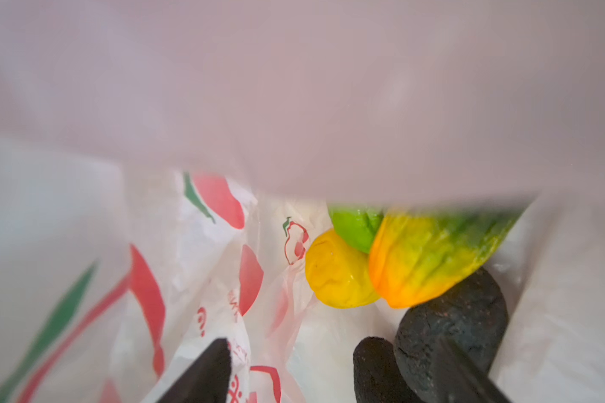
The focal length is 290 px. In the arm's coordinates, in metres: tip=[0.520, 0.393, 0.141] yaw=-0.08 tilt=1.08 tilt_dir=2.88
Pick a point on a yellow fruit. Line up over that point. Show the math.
Yellow fruit: at (335, 270)
Where the gripper would land: (534, 256)
Error right in the picture ≈ -0.104 m
Error up in the picture ≈ -0.046 m
Picture right, in the arm's axes = (cos(yaw), sin(yaw)) = (cos(-0.08), sin(-0.08)) = (0.997, -0.080)
Picture up, in the arm's axes = (-sin(yaw), cos(yaw)) = (0.080, 0.997)
Move = error right * picture right + error up * picture up = -0.104 * (0.997, -0.080) + (-0.046) * (0.080, 0.997) = (-0.107, -0.038) m
New position = tip + move = (0.520, 0.393) + (-0.107, -0.038) = (0.413, 0.355) m
Length of the move = sqrt((-0.107)^2 + (-0.038)^2) = 0.114 m
Already lined up (within 0.02 m)? 0.114 >= 0.02, so no
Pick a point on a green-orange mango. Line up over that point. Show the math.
Green-orange mango: at (426, 257)
Where the gripper would land: (534, 256)
Error right in the picture ≈ -0.030 m
Error up in the picture ≈ -0.002 m
Picture right, in the arm's axes = (cos(yaw), sin(yaw)) = (cos(-0.08), sin(-0.08)) = (0.997, -0.080)
Picture up, in the arm's axes = (-sin(yaw), cos(yaw)) = (0.080, 0.997)
Move = error right * picture right + error up * picture up = -0.030 * (0.997, -0.080) + (-0.002) * (0.080, 0.997) = (-0.030, 0.000) m
New position = tip + move = (0.520, 0.393) + (-0.030, 0.000) = (0.490, 0.393) m
Length of the move = sqrt((-0.030)^2 + 0.000^2) = 0.030 m
Already lined up (within 0.02 m)? 0.030 >= 0.02, so no
